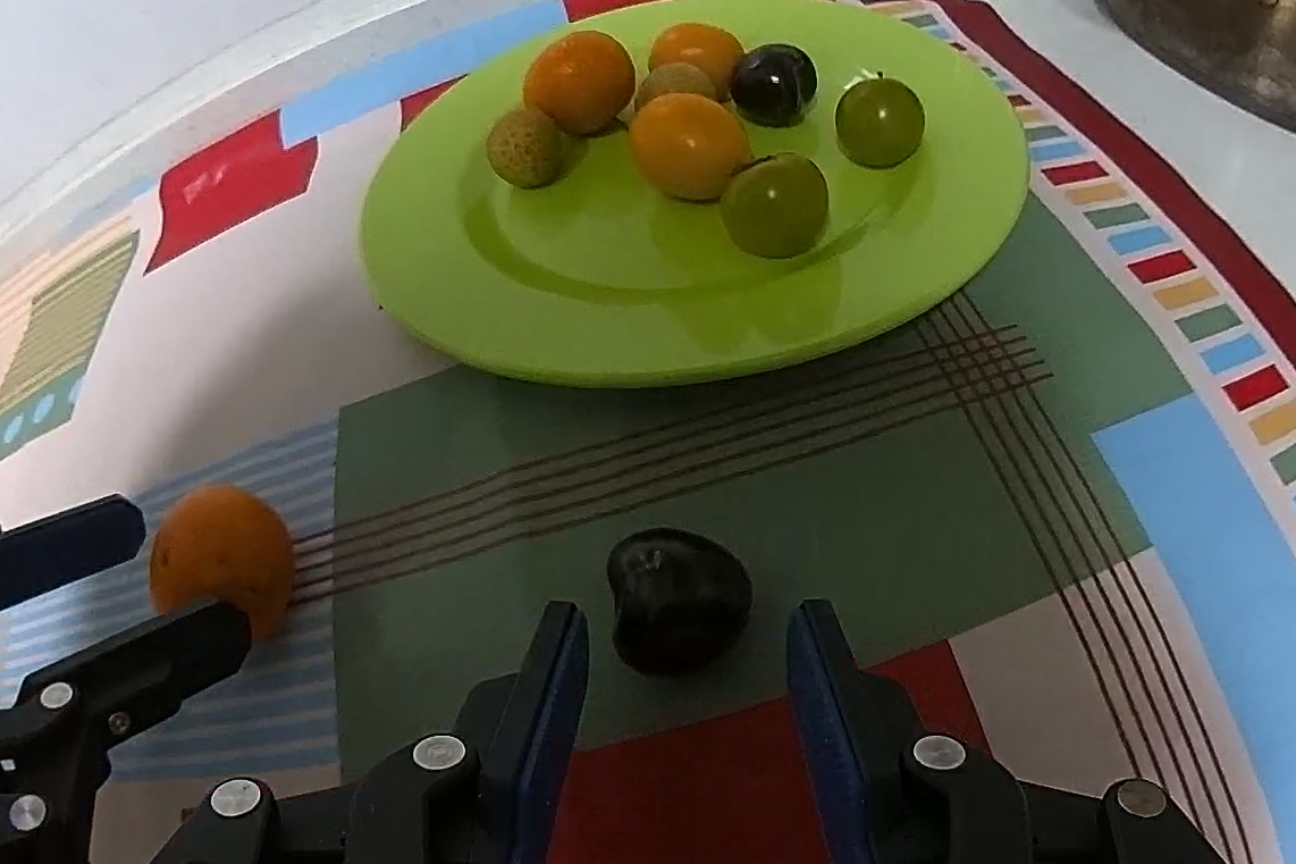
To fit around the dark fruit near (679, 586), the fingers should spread 2.4 centimetres.
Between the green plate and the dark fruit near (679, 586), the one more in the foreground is the dark fruit.
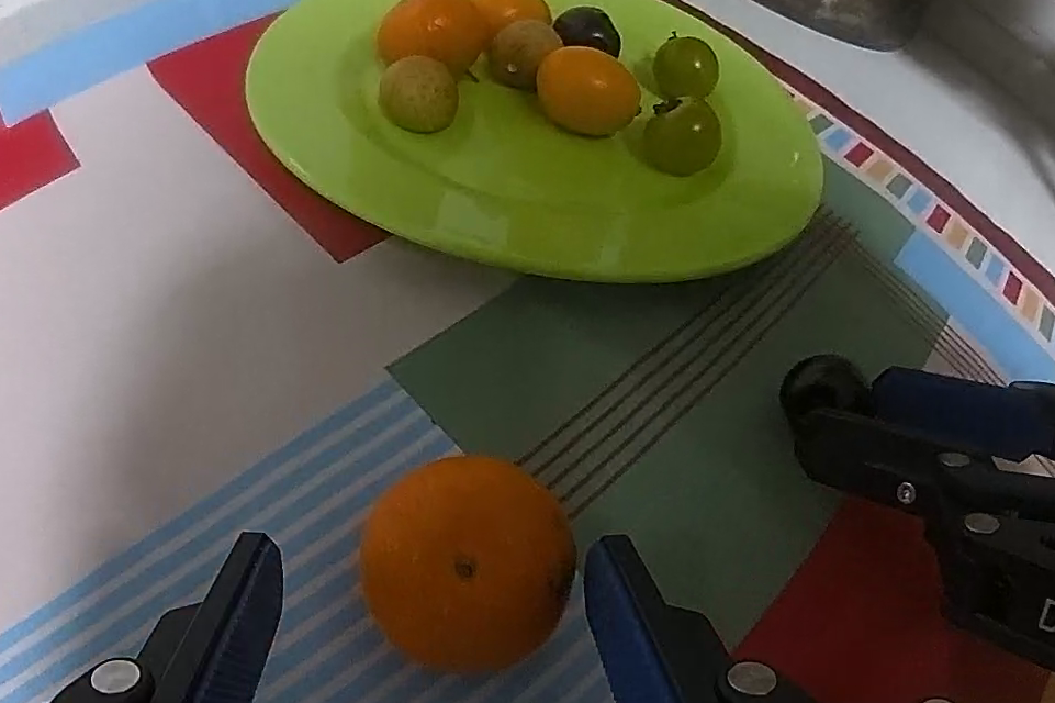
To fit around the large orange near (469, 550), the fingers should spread 3.9 centimetres.
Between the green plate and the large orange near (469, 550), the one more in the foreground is the large orange.
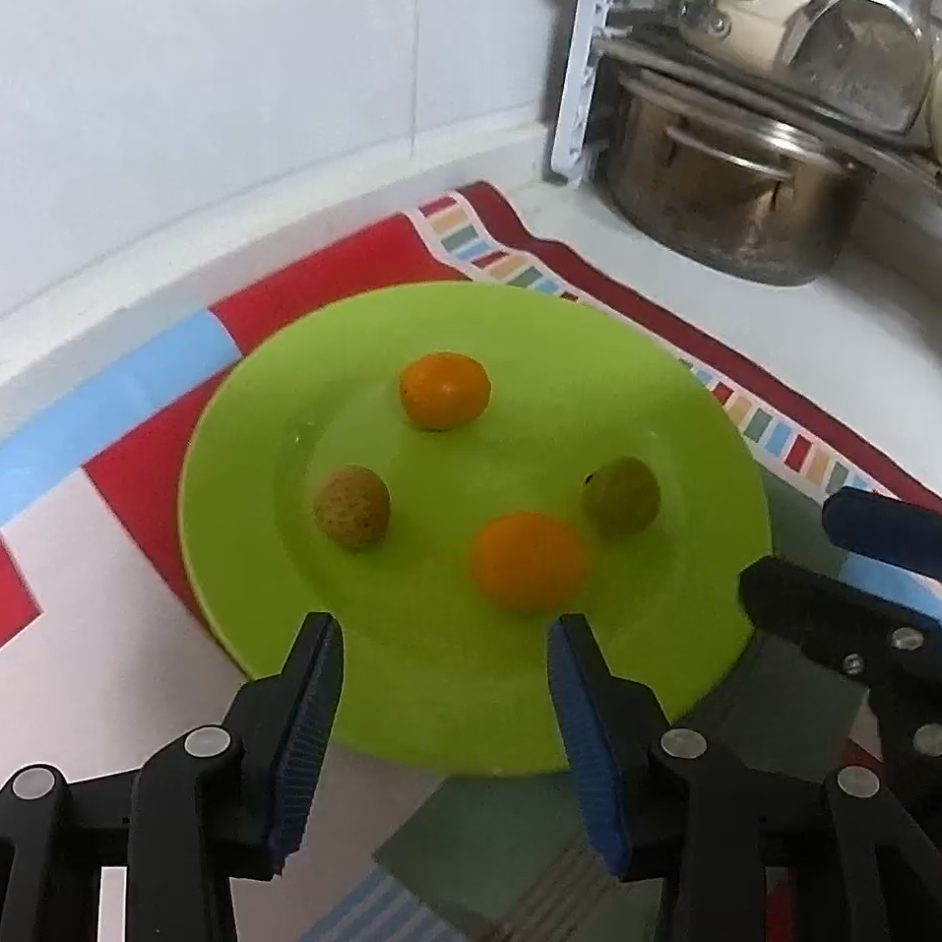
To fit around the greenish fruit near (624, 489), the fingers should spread 2.8 centimetres.
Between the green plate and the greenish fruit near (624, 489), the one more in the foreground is the green plate.
